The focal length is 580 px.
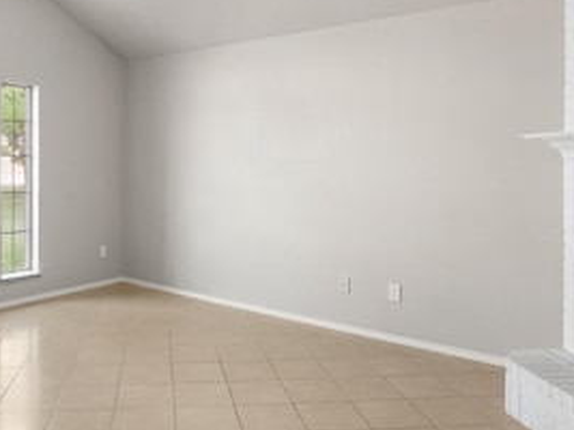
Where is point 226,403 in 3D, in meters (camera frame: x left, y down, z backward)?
(0.38, 1.08, -3.46)

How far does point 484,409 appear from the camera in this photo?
357cm

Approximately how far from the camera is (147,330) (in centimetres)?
481

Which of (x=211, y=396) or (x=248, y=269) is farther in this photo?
(x=248, y=269)

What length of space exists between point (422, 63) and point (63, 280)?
13.3 feet

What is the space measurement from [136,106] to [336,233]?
2819 millimetres

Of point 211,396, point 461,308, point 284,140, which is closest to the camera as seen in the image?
point 211,396

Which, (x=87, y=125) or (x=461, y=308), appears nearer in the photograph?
(x=461, y=308)

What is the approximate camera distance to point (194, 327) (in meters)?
4.94

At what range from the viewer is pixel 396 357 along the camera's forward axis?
443 centimetres

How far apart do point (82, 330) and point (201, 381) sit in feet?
4.89

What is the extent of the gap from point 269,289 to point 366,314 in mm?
996

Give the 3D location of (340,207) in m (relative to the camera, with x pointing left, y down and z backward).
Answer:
(-0.41, -0.08, -5.03)

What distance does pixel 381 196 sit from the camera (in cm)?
480

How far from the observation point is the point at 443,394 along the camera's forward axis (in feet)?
12.4

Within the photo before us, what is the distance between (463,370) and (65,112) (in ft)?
14.2

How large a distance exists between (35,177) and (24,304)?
1.25 m

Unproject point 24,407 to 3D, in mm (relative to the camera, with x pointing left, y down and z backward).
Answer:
(1507, 1091, -3198)

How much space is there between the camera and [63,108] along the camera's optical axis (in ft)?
18.7

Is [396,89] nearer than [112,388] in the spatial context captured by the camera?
No

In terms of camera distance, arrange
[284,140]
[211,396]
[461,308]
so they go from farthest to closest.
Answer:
[284,140] → [461,308] → [211,396]

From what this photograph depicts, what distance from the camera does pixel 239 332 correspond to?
4897 millimetres

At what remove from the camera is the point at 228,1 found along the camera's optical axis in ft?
16.0
